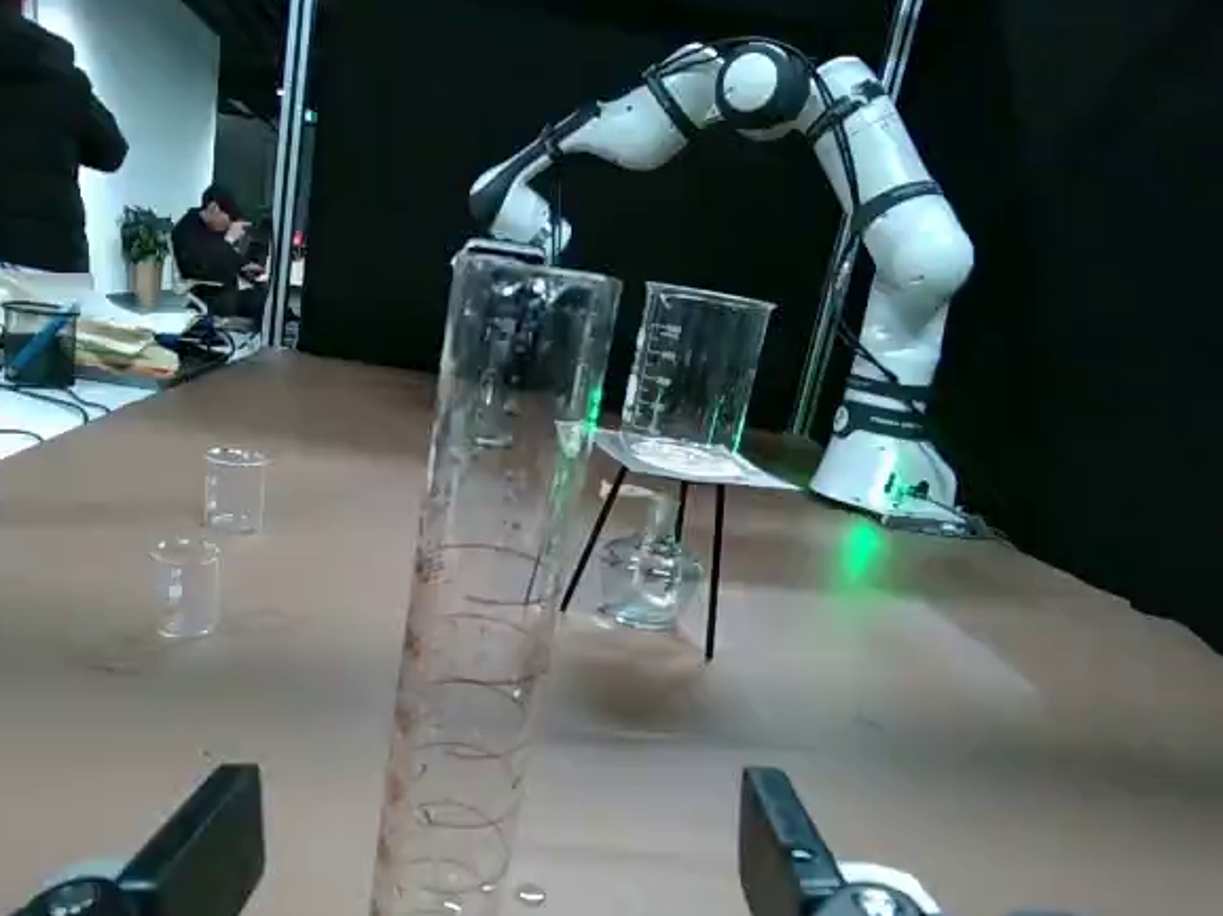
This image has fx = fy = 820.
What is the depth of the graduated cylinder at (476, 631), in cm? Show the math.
True span ≈ 2.9 cm
Edges: (407, 621), (549, 642)
Span in the image = √((549 - 407)² + (642 - 621)²) = 144 px
Depth = focal length · true span / span in the image = 820 · 2.9 / 144 = 16.5 cm
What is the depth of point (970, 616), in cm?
78.0
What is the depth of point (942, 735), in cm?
53.0
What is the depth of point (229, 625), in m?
0.51
